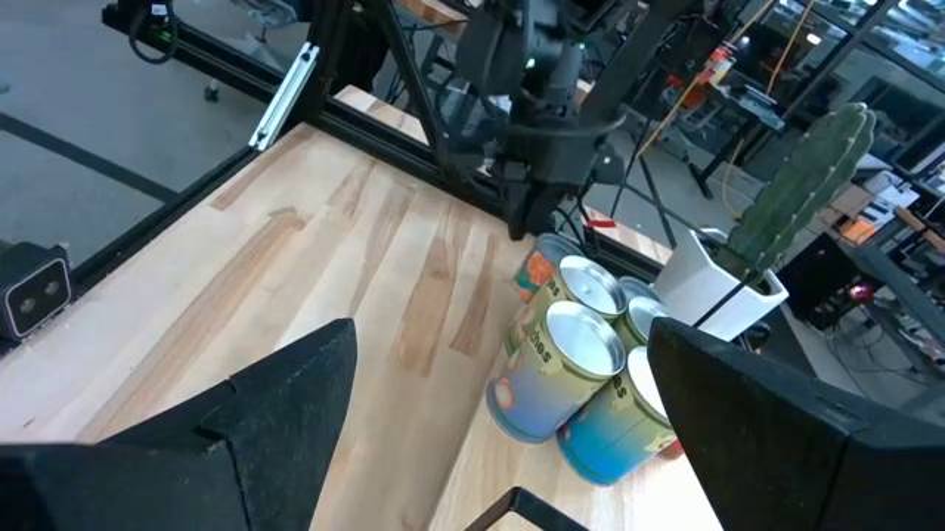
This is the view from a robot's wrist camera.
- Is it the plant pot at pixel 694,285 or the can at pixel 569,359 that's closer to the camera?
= can
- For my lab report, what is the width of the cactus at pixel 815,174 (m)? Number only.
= 0.057
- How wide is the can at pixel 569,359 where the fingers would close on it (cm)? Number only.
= 6.1
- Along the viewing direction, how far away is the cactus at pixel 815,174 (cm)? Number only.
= 50.7
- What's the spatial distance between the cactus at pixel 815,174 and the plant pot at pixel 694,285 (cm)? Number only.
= 17.3
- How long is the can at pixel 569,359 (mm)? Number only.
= 115
